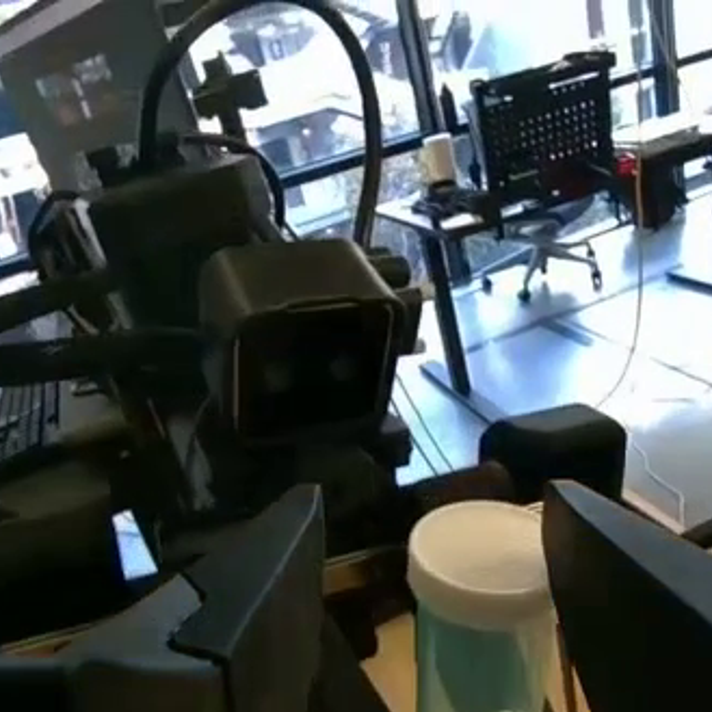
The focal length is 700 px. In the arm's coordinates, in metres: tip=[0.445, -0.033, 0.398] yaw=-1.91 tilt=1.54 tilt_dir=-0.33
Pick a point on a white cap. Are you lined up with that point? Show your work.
White cap: pixel (479, 574)
Spot straight below the gripper: (459, 553)
Offset right in the picture ≈ 0.003 m
Offset up in the picture ≈ -0.004 m
Picture right, in the arm's axes = (cos(yaw), sin(yaw)) = (cos(-1.91), sin(-1.91)) = (-0.333, -0.943)
Picture up, in the arm's axes = (-sin(yaw), cos(yaw)) = (0.943, -0.333)
Move = offset right × picture right + offset up × picture up = 0.003 × (-0.333, -0.943) + (-0.004) × (0.943, -0.333) = (-0.005, -0.001) m
Target = tip + move = (0.445, -0.033) + (-0.005, -0.001) = (0.440, -0.034) m
Length of the move = √((-0.005)² + (-0.001)²) = 0.005 m
Lined up (within 0.02 m)? 0.005 < 0.02, so yes
